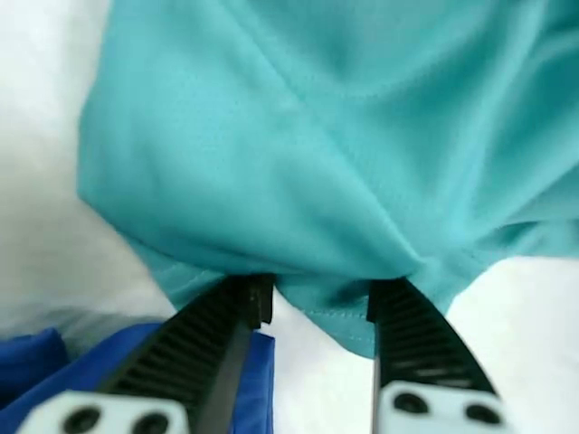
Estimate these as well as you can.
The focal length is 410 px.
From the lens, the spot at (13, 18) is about 7.3 cm away.
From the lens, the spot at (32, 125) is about 8.3 cm away.
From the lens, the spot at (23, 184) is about 8.7 cm away.
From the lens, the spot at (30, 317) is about 10.6 cm away.
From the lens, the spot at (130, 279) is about 10.7 cm away.
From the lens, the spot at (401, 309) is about 10.5 cm away.
